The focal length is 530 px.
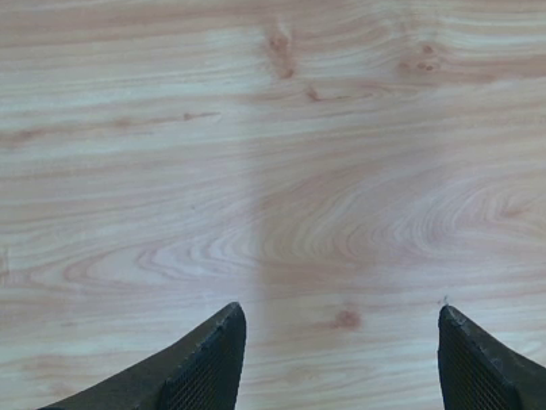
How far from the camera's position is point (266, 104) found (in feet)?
1.080

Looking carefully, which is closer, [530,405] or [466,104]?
[530,405]

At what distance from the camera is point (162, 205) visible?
1.082 ft

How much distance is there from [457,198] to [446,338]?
0.714 feet

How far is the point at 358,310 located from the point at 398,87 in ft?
0.468

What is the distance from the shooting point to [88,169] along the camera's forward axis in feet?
1.083

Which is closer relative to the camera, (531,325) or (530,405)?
(530,405)

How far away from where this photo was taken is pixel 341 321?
32.9cm

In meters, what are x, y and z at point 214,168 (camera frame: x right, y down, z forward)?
(-0.035, -0.022, 0.330)

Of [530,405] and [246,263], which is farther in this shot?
[246,263]

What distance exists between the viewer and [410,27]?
32.9 cm

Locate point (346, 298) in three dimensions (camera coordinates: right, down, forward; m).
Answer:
(0.047, 0.059, 0.329)

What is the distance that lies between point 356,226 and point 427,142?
0.070 meters

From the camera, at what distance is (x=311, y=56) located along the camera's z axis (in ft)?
1.080

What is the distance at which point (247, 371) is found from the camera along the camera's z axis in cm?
33.0

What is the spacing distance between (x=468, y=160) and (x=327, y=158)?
9.1cm

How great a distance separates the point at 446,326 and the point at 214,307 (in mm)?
219

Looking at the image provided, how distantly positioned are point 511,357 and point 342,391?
0.249 meters

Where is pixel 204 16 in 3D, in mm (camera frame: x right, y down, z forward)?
(-39, -111, 329)

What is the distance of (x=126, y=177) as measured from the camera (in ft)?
1.082

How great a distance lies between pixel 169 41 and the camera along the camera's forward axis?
0.330 meters
